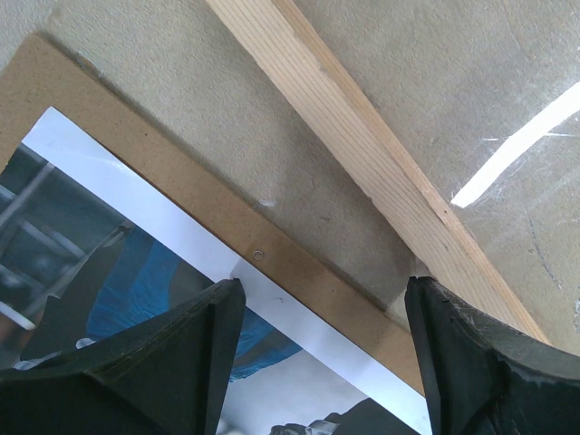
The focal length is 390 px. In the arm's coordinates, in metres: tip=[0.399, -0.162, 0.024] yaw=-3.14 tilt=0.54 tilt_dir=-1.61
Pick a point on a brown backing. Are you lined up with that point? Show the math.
Brown backing: at (42, 82)
Going straight down, the gripper lands at: (328, 279)
Gap right in the picture ≈ -0.094 m
Gap up in the picture ≈ 0.073 m
Picture right, in the arm's axes = (cos(yaw), sin(yaw)) = (cos(-3.14), sin(-3.14)) = (-1.000, -0.002)
Picture up, in the arm's axes = (-sin(yaw), cos(yaw)) = (0.002, -1.000)
Move = gap right × picture right + gap up × picture up = -0.094 × (-1.000, -0.002) + 0.073 × (0.002, -1.000) = (0.094, -0.073) m
Goal = tip + move = (0.399, -0.162) + (0.094, -0.073) = (0.493, -0.235) m
Distance to move = √(0.094² + (-0.073)²) = 0.119 m
Lined up (within 0.02 m)? 0.119 ≥ 0.02, so no
